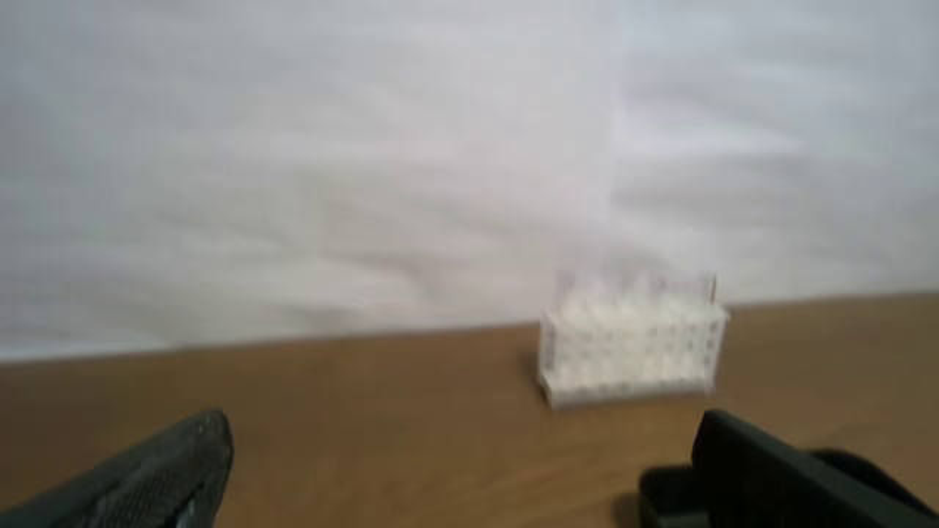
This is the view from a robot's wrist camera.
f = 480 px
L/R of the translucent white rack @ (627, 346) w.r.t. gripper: Right.
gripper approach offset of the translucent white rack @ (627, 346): 31cm.
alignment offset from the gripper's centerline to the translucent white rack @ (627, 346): Right by 15cm, down by 20cm.
